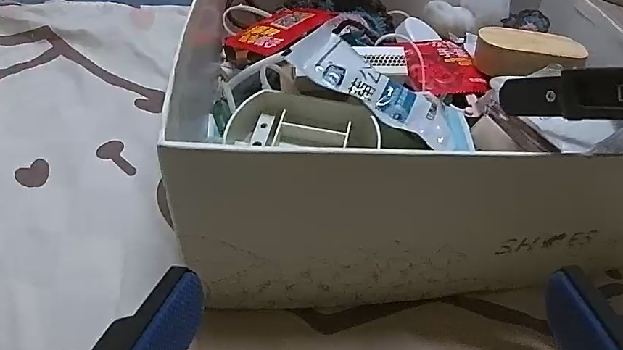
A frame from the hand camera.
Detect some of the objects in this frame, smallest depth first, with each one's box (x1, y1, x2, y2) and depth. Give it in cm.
blue white plastic packet: [287, 22, 471, 151]; 20.0 cm
red packet: [223, 9, 335, 57]; 28.8 cm
wooden brush: [474, 26, 588, 78]; 28.8 cm
red packet: [397, 40, 489, 96]; 29.8 cm

